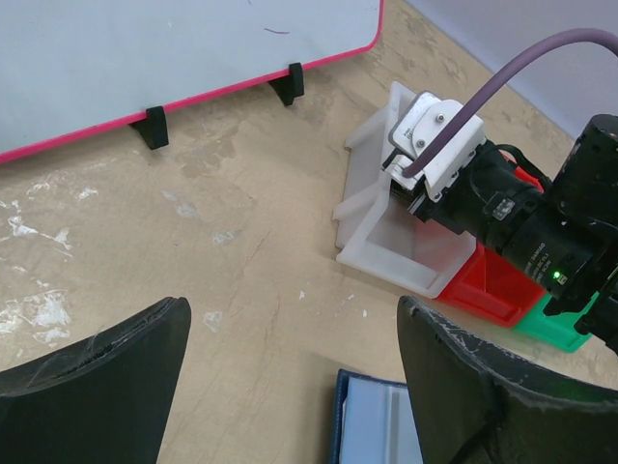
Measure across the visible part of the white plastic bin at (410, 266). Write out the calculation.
True size ≈ 18.4 cm
Edge pixels: (356, 130), (425, 296)
Apparent size = √((425 − 356)² + (296 − 130)²) = 180 px
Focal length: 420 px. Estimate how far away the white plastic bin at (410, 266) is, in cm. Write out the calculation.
Distance from the camera = focal length × true size ÷ apparent size = 420 × 18.4 ÷ 180 = 42.9 cm
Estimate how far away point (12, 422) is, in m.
0.060
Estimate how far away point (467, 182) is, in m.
0.319
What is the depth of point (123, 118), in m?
0.306
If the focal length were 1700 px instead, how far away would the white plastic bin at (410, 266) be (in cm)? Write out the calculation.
Distance from the camera = focal length × true size ÷ apparent size = 1700 × 18.4 ÷ 180 = 173.8 cm
